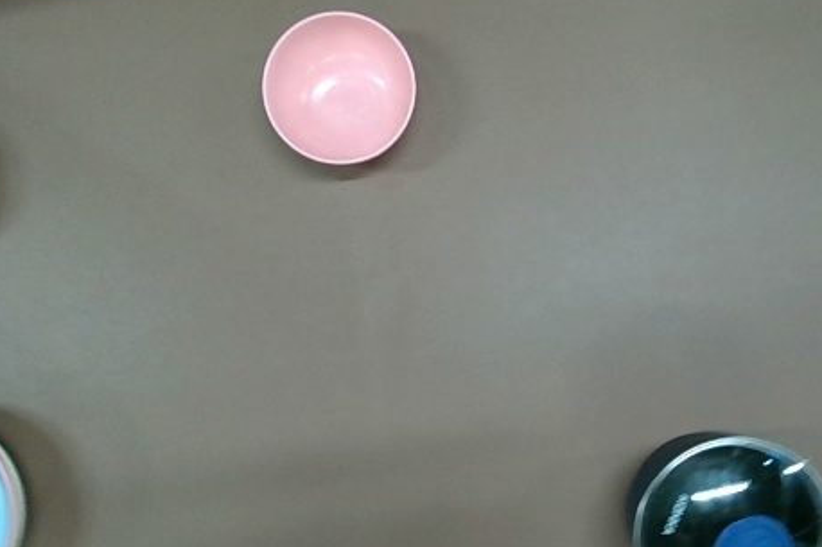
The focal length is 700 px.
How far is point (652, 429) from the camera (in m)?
0.67
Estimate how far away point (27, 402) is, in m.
0.67
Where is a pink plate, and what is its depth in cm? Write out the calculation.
Location: (338, 88)
Edges: (262, 87), (415, 87)
Span in the image = 415 - 262 = 153 px
Actual span ≈ 13.8 cm
Depth = focal length · actual span / span in the image = 700 · 13.8 / 153 = 63.1 cm
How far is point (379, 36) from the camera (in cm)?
63.0
